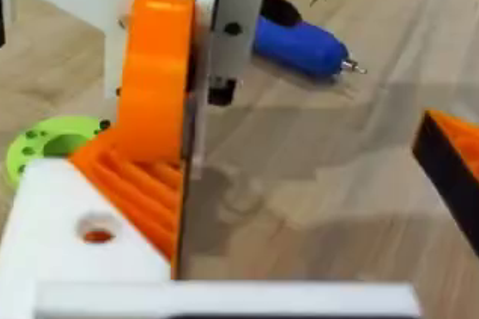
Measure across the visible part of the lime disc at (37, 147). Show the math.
Real span: about 7.7 cm
Opposite edges: (4, 169), (88, 116)
Span in pixels = sqrt((88 - 4)^2 + (169 - 116)^2) = 99 px
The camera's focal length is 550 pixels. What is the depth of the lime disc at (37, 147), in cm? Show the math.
Depth = focal length * real span / span in pixels = 550 * 7.7 / 99 = 42.8 cm
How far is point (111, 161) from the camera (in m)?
0.163
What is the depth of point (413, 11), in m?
0.665
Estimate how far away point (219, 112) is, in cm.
47.9
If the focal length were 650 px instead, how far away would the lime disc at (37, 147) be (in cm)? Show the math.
Depth = focal length * real span / span in pixels = 650 * 7.7 / 99 = 50.6 cm
